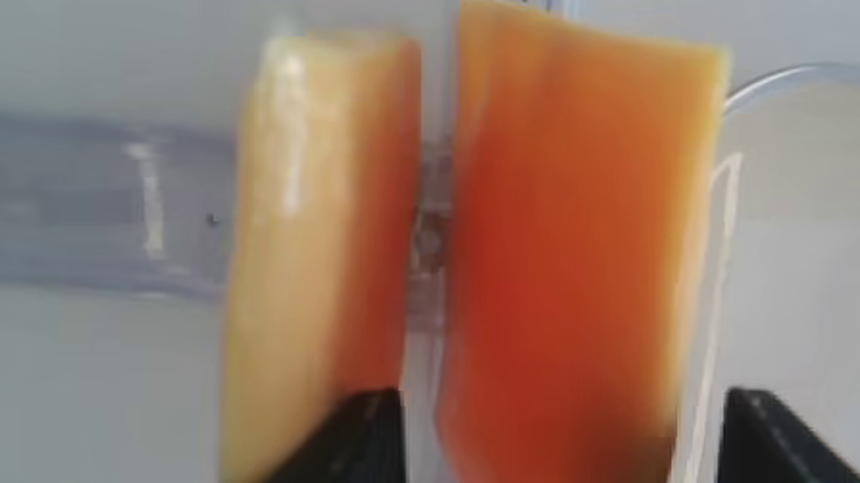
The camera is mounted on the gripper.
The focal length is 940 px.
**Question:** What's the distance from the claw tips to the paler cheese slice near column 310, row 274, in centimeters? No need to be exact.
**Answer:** Approx. 4 centimeters.

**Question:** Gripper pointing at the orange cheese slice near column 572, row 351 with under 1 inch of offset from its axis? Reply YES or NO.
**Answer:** YES.

